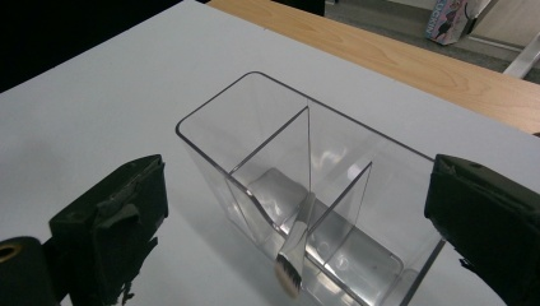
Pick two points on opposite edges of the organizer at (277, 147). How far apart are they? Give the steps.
True size ≈ 12.8 cm
Opposite edges: (177, 131), (432, 262)
Size in the image = √((432 - 177)² + (262 - 131)²) = 287 px
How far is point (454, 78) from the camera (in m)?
0.312
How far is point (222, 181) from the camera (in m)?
0.135
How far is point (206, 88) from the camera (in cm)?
32.7
